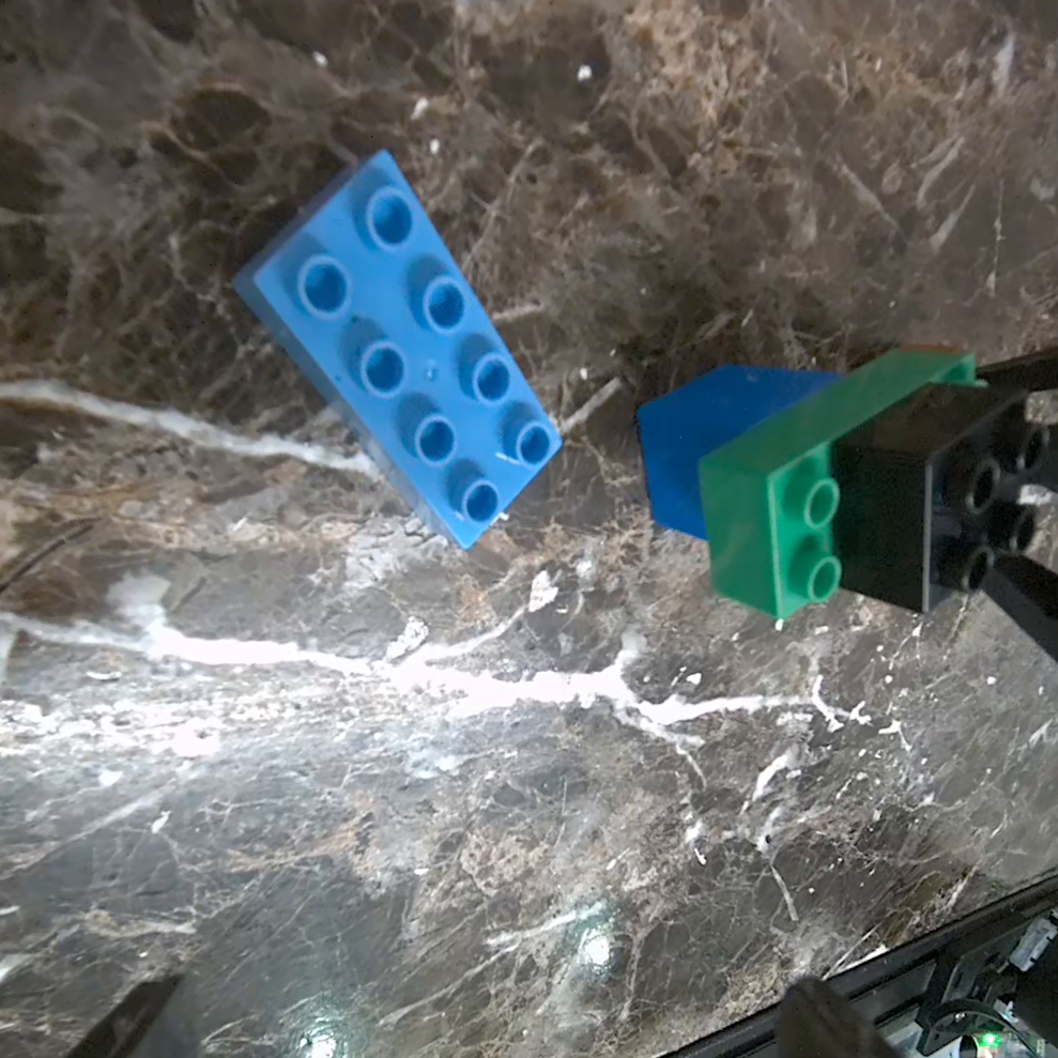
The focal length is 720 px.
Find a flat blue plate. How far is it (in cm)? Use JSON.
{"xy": [404, 347], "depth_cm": 13.4}
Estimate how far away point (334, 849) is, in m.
0.18
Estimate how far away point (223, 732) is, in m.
0.16
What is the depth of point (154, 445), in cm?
13.7
